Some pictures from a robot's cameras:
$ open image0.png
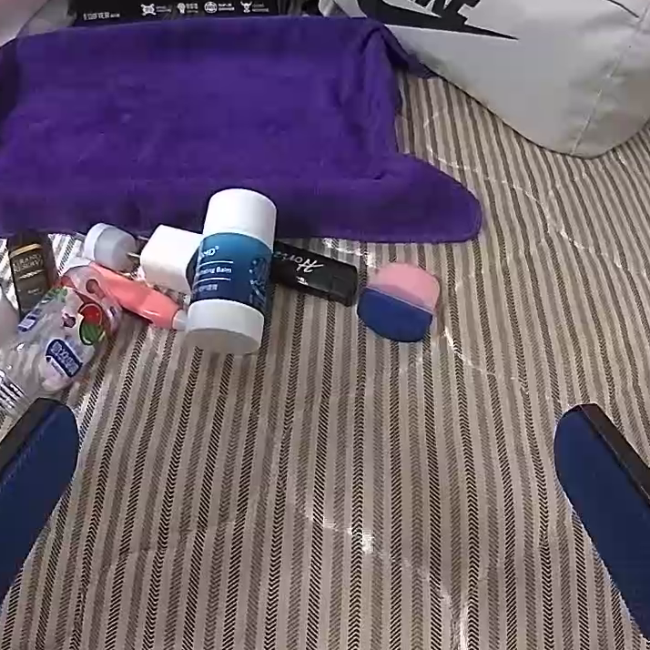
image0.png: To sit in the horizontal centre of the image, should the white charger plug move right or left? Right
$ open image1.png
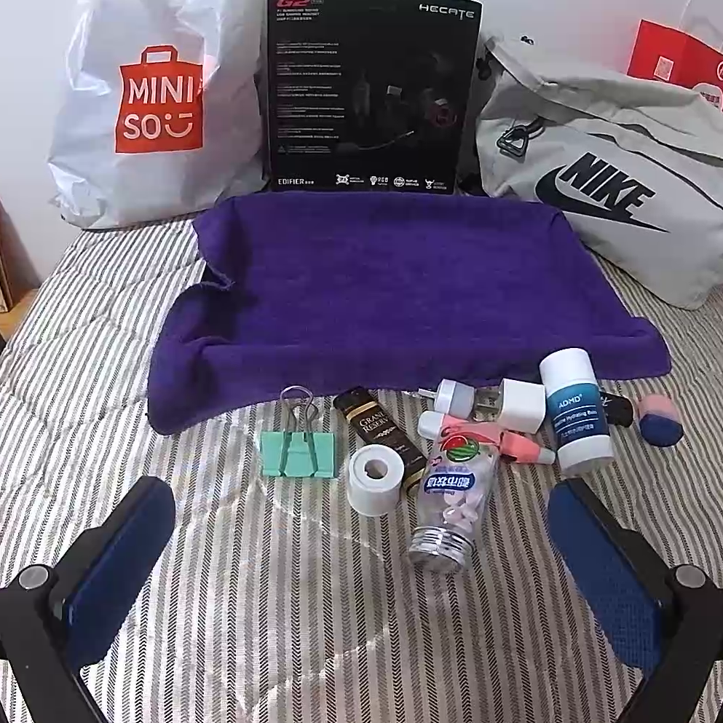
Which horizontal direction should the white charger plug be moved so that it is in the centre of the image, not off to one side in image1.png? Left
